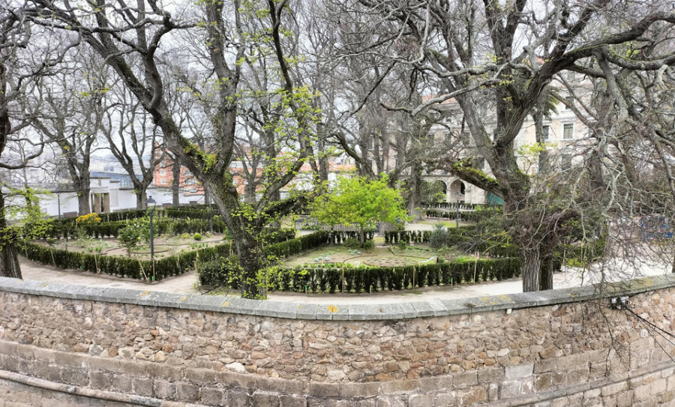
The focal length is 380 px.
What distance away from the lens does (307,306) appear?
5.14 m

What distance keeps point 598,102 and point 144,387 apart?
11631 millimetres

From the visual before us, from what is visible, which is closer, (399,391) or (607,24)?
(399,391)

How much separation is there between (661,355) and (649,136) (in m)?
4.09

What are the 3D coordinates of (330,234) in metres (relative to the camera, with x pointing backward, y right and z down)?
(-19.73, -0.37, 1.64)

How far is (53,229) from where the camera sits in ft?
63.8

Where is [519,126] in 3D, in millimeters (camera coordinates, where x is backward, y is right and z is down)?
(-6785, 3264, -1386)

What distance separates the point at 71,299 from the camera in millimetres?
5910

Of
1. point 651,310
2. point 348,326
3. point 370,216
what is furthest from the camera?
point 370,216

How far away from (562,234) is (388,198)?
10139 millimetres

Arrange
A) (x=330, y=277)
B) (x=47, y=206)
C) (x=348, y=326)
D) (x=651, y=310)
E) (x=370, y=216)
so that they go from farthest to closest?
(x=47, y=206) > (x=370, y=216) > (x=330, y=277) > (x=651, y=310) > (x=348, y=326)

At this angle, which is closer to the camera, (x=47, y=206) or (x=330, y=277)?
(x=330, y=277)

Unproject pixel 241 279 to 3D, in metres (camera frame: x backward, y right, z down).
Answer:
(-7.65, -1.94, 1.53)

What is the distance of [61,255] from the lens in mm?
14305

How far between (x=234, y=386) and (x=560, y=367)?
4821 millimetres

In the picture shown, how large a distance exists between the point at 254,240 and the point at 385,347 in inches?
146

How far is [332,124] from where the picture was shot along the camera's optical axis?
13.7 m

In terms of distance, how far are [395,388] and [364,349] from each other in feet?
2.26

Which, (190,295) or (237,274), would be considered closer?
(190,295)

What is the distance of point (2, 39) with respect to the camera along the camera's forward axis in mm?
7984

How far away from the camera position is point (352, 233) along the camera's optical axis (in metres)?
20.8

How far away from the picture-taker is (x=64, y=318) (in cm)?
597

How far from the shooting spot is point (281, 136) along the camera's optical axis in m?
7.71
